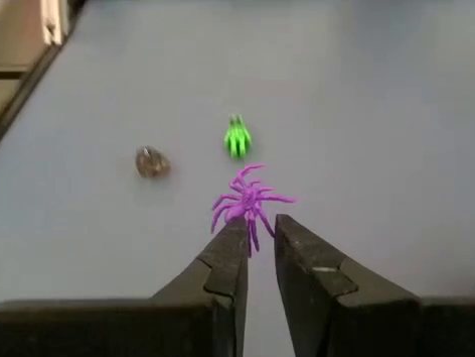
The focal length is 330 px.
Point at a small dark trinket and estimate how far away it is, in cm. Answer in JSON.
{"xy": [153, 160], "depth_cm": 23.4}
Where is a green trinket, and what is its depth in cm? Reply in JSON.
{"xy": [236, 138], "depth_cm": 24.2}
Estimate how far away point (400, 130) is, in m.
0.249
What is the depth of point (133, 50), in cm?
34.0
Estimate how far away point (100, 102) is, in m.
0.295
